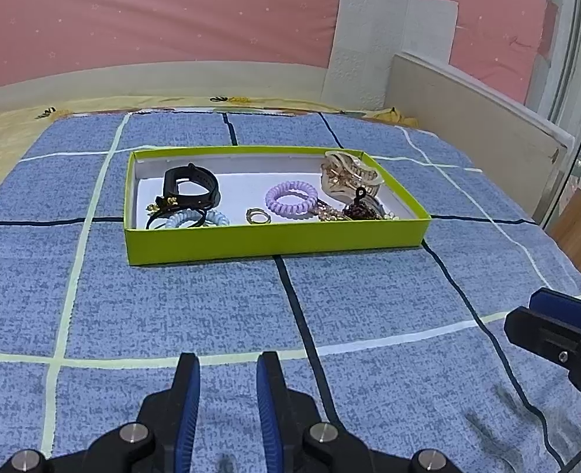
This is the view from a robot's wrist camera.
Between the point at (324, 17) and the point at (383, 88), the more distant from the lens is the point at (383, 88).
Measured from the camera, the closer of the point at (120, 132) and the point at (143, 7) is the point at (120, 132).
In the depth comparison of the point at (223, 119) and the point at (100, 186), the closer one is the point at (100, 186).
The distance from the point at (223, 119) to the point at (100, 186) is 262 mm.
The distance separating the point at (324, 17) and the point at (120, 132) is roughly 1243 mm.
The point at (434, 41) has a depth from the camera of 1257 mm.
